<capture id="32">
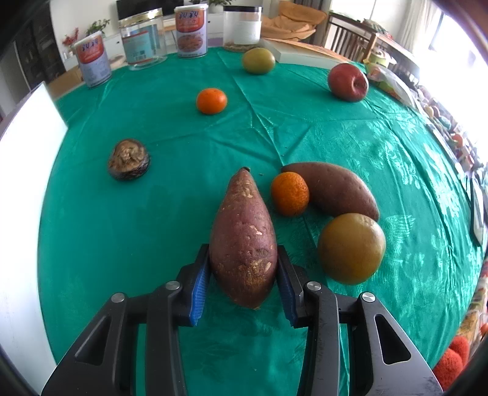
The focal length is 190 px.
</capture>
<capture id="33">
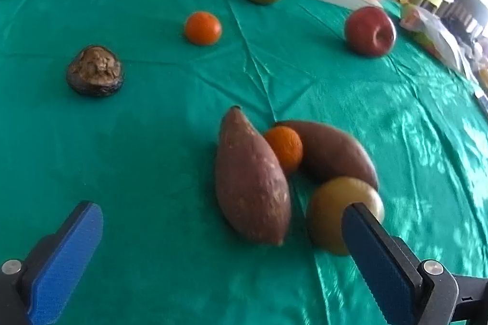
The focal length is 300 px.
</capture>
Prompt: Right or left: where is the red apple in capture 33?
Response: right

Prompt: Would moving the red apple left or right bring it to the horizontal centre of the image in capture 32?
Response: left

